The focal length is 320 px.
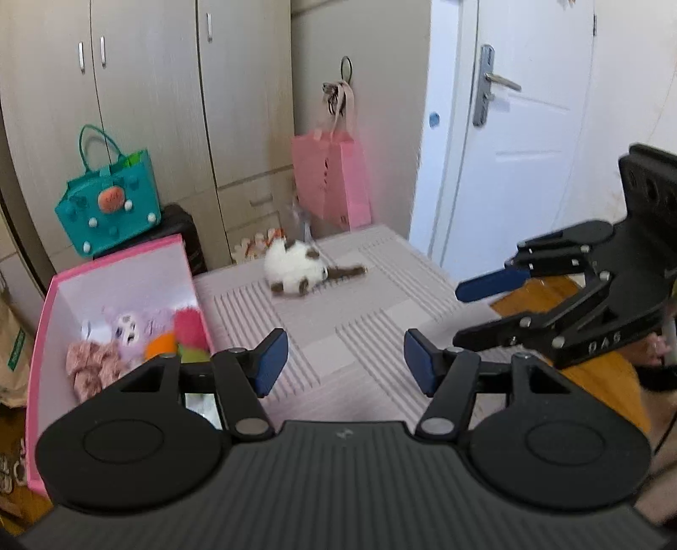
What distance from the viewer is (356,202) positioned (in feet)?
2.92

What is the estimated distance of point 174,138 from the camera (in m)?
0.88

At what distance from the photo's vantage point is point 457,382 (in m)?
0.08

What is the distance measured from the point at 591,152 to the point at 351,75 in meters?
1.09

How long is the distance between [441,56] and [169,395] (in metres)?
0.73

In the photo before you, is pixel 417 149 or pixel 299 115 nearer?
pixel 417 149

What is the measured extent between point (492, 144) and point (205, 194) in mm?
968

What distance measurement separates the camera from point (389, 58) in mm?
646

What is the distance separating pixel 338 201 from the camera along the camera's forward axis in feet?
2.97

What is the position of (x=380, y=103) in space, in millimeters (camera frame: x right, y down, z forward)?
(97, -409, 733)

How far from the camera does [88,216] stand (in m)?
0.65

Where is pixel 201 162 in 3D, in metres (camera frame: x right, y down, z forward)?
(-0.492, -0.351, 0.992)

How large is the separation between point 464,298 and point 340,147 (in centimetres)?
66.4

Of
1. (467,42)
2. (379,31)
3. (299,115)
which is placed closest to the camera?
(467,42)

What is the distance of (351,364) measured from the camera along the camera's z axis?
1.173 feet

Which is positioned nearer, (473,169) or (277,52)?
(473,169)

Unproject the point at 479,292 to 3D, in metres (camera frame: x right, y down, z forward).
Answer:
(0.107, 0.023, 0.230)

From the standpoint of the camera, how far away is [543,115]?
2.656 ft

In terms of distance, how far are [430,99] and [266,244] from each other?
874mm

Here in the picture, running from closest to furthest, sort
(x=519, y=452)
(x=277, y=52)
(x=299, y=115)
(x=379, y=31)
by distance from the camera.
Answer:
(x=519, y=452) → (x=379, y=31) → (x=277, y=52) → (x=299, y=115)

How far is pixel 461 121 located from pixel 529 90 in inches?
12.58

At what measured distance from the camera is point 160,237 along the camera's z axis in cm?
81.8

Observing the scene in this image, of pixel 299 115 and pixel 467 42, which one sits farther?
pixel 299 115
